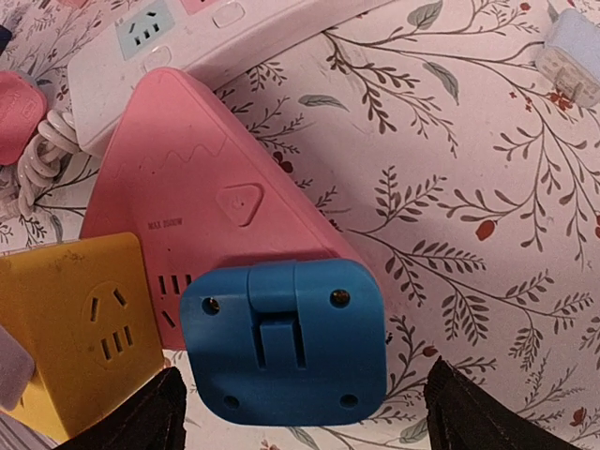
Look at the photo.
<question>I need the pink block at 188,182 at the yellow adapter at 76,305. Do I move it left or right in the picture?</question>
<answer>left</answer>
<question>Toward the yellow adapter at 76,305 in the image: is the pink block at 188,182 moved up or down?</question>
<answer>down</answer>
